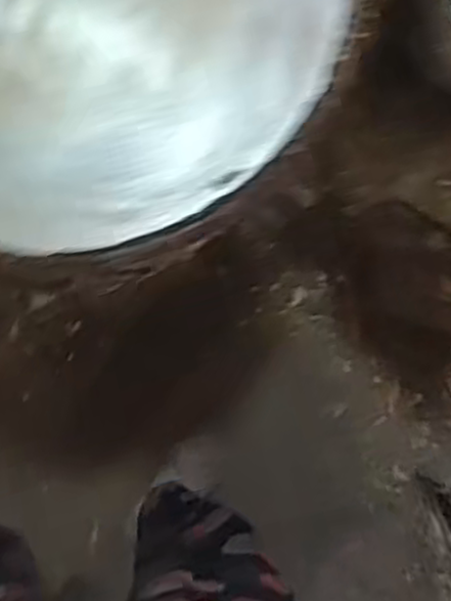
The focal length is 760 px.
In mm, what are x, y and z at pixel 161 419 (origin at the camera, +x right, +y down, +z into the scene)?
(-113, 196, 1351)

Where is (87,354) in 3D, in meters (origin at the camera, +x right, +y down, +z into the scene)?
(-0.238, 0.091, 1.327)

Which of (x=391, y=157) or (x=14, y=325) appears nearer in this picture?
(x=391, y=157)

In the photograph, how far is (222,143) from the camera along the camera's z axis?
1.561 ft

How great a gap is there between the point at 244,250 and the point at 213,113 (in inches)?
34.29

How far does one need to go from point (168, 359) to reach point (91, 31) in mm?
924

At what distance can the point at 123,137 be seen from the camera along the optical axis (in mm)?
472

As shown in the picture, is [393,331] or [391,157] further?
[393,331]

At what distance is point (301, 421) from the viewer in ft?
4.516

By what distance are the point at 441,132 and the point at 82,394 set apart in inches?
33.70

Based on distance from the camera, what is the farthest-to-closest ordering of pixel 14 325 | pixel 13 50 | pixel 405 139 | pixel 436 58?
pixel 14 325, pixel 405 139, pixel 436 58, pixel 13 50

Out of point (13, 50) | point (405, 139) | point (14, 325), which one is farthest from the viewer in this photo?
point (14, 325)

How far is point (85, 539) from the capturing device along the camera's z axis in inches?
51.42

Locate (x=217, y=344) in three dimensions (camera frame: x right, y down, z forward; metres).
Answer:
(-0.018, 0.071, 1.360)

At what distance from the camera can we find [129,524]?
1331mm

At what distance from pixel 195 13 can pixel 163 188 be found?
0.116 metres

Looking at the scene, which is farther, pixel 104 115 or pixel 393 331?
pixel 393 331

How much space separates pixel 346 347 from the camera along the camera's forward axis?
1.368 metres

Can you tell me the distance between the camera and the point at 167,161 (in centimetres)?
47.6

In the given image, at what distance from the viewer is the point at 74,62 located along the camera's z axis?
1.523 ft

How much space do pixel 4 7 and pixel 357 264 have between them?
38.10 inches

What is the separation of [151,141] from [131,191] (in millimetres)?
35

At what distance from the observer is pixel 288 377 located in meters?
1.374
